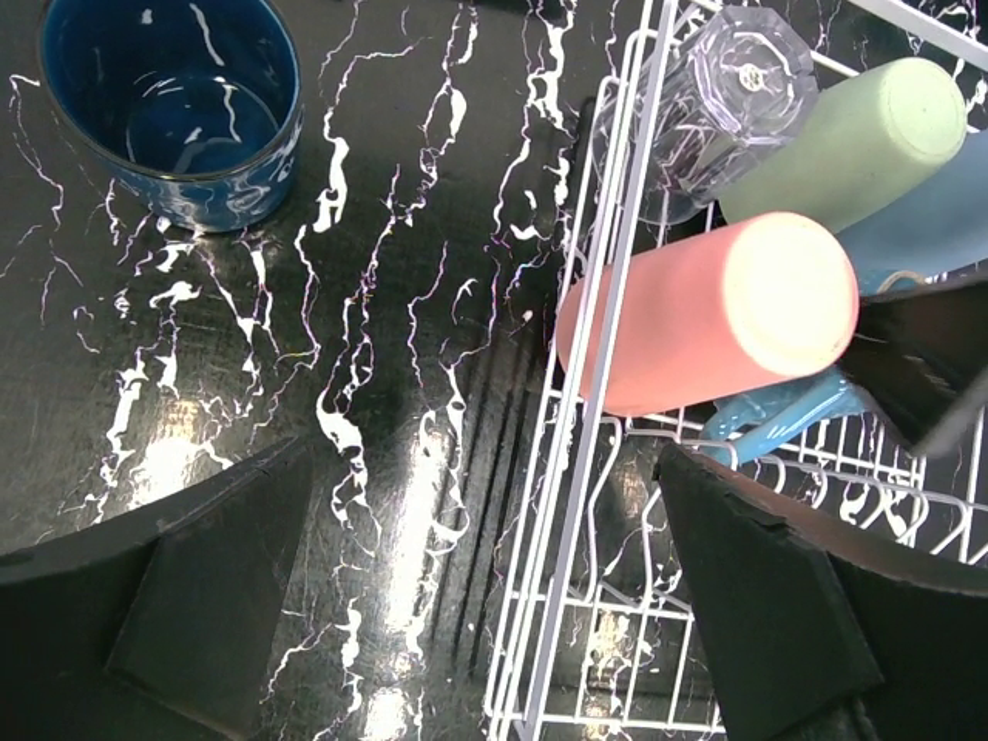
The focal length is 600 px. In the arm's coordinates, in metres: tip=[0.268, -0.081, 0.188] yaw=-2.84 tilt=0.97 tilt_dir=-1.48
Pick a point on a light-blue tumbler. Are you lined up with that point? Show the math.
Light-blue tumbler: pixel (934, 232)
Going straight down, the gripper lands at: (390, 433)
Error right in the picture ≈ 0.286 m
Error up in the picture ≈ 0.116 m
Picture right, in the arm's axes = (cos(yaw), sin(yaw)) = (cos(-2.84), sin(-2.84)) = (-0.955, -0.297)
Picture up, in the arm's axes = (-sin(yaw), cos(yaw)) = (0.297, -0.955)
Move = error right * picture right + error up * picture up = 0.286 * (-0.955, -0.297) + 0.116 * (0.297, -0.955) = (-0.239, -0.196) m
Target = tip + move = (0.268, -0.081) + (-0.239, -0.196) = (0.029, -0.277) m
Distance to move = sqrt((-0.239)^2 + (-0.196)^2) = 0.309 m
Lined up (within 0.02 m)? 0.309 >= 0.02, so no
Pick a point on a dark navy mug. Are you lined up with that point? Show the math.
Dark navy mug: pixel (175, 101)
Going straight down, the gripper lands at: (390, 433)
Error right in the picture ≈ -0.109 m
Error up in the picture ≈ 0.158 m
Picture right, in the arm's axes = (cos(yaw), sin(yaw)) = (cos(-2.84), sin(-2.84)) = (-0.955, -0.297)
Picture up, in the arm's axes = (-sin(yaw), cos(yaw)) = (0.297, -0.955)
Move = error right * picture right + error up * picture up = -0.109 * (-0.955, -0.297) + 0.158 * (0.297, -0.955) = (0.151, -0.119) m
Target = tip + move = (0.268, -0.081) + (0.151, -0.119) = (0.419, -0.200) m
Distance to move = sqrt(0.151^2 + (-0.119)^2) = 0.192 m
Lined up (within 0.02 m)? 0.192 >= 0.02, so no
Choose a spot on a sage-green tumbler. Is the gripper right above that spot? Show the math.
Sage-green tumbler: pixel (849, 139)
Going straight down, the gripper lands at: (390, 433)
Error right in the picture ≈ 0.199 m
Error up in the picture ≈ 0.143 m
Picture right, in the arm's axes = (cos(yaw), sin(yaw)) = (cos(-2.84), sin(-2.84)) = (-0.955, -0.297)
Picture up, in the arm's axes = (-sin(yaw), cos(yaw)) = (0.297, -0.955)
Move = error right * picture right + error up * picture up = 0.199 * (-0.955, -0.297) + 0.143 * (0.297, -0.955) = (-0.148, -0.196) m
Target = tip + move = (0.268, -0.081) + (-0.148, -0.196) = (0.120, -0.277) m
Distance to move = sqrt((-0.148)^2 + (-0.196)^2) = 0.246 m
Lined up (within 0.02 m)? 0.246 >= 0.02, so no
